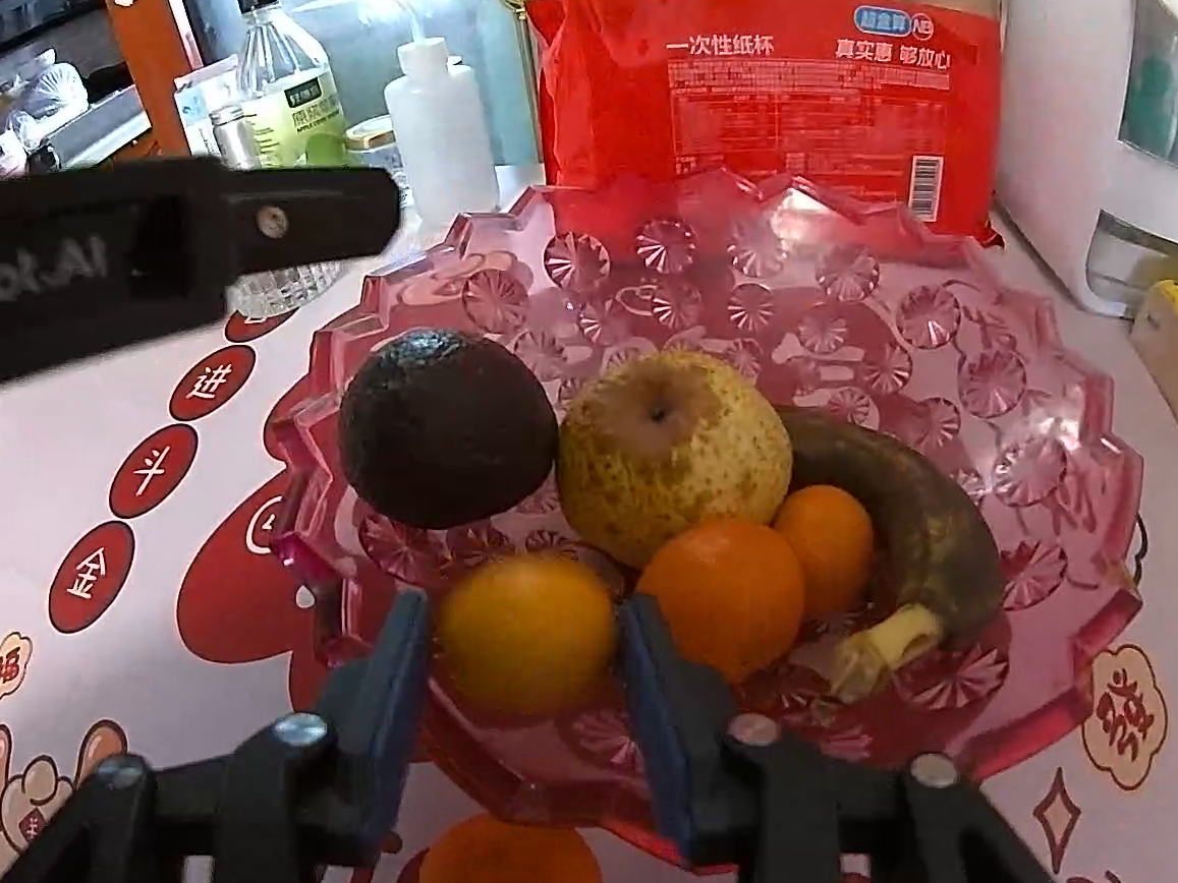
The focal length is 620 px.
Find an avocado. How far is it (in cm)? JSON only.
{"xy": [449, 428], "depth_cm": 15.4}
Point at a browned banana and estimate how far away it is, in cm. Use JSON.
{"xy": [918, 521], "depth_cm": 14.0}
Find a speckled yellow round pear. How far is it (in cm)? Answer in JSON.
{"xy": [675, 452], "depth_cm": 15.9}
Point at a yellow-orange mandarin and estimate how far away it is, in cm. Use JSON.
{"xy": [525, 631], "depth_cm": 10.5}
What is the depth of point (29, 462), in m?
0.312
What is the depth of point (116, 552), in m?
0.249
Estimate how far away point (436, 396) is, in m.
0.154
